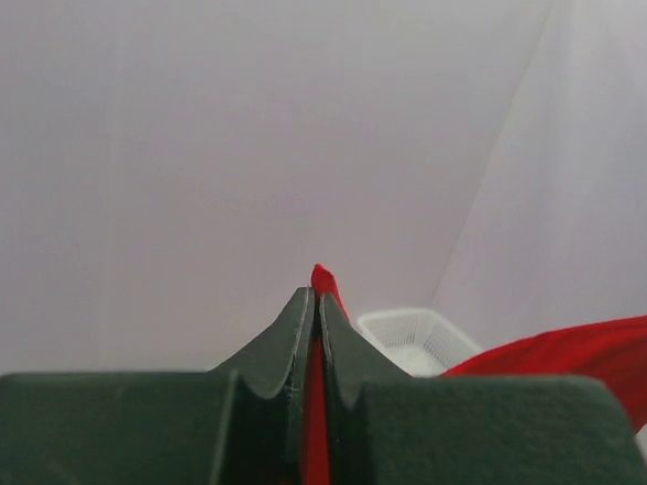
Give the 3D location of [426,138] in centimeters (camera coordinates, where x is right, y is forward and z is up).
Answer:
(21.9, 92.2, 22.2)

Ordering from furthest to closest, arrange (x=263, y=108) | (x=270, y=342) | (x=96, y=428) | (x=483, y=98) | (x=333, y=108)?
(x=483, y=98), (x=333, y=108), (x=263, y=108), (x=270, y=342), (x=96, y=428)

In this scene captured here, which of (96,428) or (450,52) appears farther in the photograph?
(450,52)

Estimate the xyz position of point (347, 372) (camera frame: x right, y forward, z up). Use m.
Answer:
(0.004, 0.079, -0.024)

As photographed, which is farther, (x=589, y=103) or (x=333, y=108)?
(x=589, y=103)

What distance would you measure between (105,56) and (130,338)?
1.624 ft

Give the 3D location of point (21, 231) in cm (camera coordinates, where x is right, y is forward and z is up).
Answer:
(-45.7, 64.1, 1.7)

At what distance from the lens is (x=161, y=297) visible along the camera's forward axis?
31.59 inches

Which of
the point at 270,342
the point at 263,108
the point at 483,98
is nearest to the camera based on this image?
the point at 270,342

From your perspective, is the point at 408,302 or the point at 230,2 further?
the point at 408,302

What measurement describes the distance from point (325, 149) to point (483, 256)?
496mm

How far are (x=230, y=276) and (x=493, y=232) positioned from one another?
622mm

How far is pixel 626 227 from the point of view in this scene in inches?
31.14

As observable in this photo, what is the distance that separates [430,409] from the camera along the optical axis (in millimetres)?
32

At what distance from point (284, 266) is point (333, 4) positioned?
492mm

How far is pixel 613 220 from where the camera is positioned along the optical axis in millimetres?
809

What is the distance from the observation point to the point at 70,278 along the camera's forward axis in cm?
70.7

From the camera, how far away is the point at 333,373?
0.078 meters

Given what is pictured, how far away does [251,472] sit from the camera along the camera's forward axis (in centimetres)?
4.2

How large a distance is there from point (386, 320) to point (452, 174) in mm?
391

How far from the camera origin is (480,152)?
1014 millimetres

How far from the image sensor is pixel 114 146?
652mm

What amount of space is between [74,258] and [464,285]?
2.854 feet
